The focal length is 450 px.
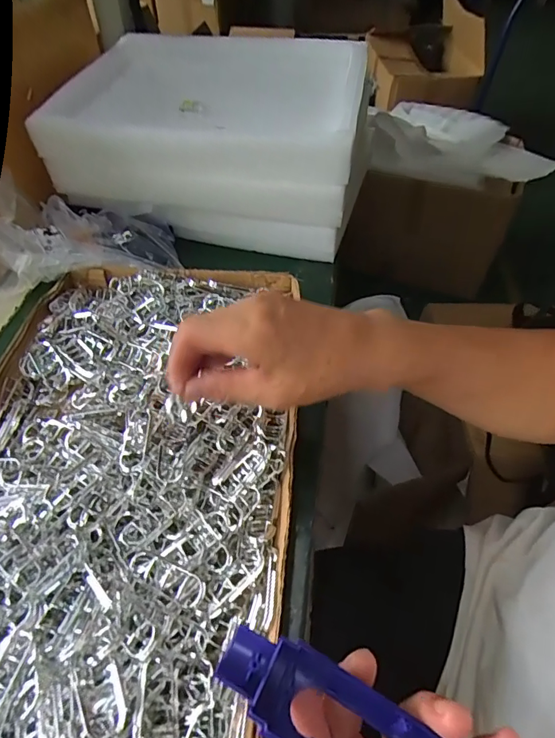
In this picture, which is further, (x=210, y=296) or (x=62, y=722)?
(x=210, y=296)

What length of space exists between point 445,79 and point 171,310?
220.8 centimetres

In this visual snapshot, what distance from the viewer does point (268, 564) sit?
0.956 ft

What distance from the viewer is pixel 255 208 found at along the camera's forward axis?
0.515m

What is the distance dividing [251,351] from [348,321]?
69mm

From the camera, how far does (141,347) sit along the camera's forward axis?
1.372 feet

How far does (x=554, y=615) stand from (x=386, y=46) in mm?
2387

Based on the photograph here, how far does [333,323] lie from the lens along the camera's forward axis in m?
0.285

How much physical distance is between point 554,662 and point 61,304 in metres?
0.509

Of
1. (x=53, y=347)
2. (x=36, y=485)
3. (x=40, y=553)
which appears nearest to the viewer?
(x=40, y=553)

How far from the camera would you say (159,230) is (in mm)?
552

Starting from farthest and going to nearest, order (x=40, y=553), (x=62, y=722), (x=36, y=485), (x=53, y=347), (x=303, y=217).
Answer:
(x=303, y=217)
(x=53, y=347)
(x=36, y=485)
(x=40, y=553)
(x=62, y=722)

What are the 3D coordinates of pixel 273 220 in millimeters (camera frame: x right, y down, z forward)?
(-5, -173, 523)

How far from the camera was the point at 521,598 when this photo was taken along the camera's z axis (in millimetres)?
334

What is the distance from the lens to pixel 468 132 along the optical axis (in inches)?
58.32

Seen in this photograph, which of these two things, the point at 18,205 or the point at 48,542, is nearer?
the point at 48,542

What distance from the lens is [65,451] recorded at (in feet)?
1.155

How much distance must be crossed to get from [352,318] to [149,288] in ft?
0.828

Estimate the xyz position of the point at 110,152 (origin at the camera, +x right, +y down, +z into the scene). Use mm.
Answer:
(-187, -244, 505)

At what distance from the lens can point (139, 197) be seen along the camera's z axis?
0.541 meters

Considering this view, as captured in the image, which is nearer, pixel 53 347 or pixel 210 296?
pixel 53 347

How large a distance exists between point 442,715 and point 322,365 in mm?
181

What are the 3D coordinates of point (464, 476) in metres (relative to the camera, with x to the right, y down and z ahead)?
(0.264, 0.151, 0.634)
